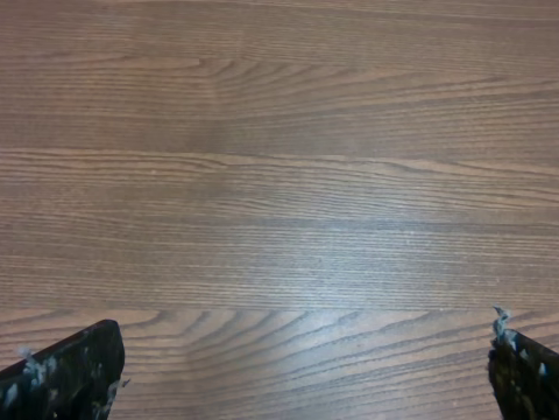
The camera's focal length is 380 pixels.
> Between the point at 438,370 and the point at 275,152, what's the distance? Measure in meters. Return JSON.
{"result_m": 0.269}
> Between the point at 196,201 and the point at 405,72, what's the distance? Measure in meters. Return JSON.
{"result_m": 0.290}
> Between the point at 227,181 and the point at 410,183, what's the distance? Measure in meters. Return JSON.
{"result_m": 0.195}
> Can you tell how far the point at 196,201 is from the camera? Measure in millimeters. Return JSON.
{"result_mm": 392}
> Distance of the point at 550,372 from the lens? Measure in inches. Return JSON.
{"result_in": 2.7}
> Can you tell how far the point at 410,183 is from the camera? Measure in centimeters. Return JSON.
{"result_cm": 39.9}
